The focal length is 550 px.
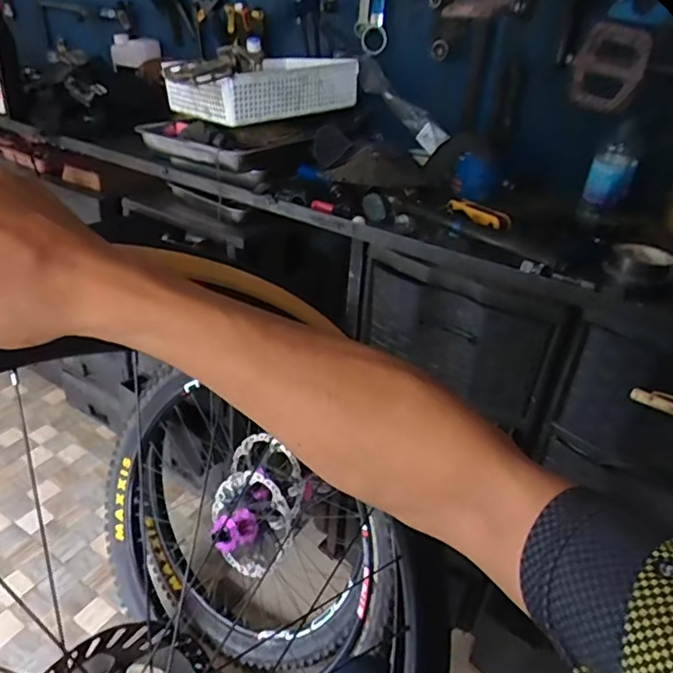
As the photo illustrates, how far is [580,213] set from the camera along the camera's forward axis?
1084 mm

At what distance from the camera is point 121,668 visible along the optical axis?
37.3 centimetres

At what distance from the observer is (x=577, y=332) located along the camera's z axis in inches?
31.05

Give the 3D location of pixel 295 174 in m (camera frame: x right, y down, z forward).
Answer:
(-0.078, -0.310, 1.050)

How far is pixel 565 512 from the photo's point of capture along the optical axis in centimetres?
27.3

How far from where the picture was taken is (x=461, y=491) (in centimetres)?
30.0

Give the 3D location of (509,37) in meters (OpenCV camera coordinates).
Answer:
(0.317, -0.547, 1.007)

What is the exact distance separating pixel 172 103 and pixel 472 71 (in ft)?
1.95

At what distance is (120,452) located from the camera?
1.17 meters

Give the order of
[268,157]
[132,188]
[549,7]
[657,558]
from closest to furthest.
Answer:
1. [657,558]
2. [549,7]
3. [268,157]
4. [132,188]

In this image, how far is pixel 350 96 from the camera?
1.15 m

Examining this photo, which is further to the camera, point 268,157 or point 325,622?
point 268,157

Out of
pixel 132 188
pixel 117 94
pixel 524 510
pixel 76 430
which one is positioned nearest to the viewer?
pixel 524 510

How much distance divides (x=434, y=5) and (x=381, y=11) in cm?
12.1

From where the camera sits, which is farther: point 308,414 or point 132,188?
point 132,188

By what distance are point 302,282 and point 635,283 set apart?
2.723 ft

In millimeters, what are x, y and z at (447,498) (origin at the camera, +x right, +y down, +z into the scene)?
(61, 89, 303)

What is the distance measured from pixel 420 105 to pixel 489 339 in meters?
0.60

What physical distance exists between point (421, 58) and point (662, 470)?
89.6cm

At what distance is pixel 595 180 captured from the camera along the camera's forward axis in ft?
3.29

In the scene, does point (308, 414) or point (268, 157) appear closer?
point (308, 414)

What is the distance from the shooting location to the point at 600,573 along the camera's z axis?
24.8 centimetres

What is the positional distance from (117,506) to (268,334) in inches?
41.00
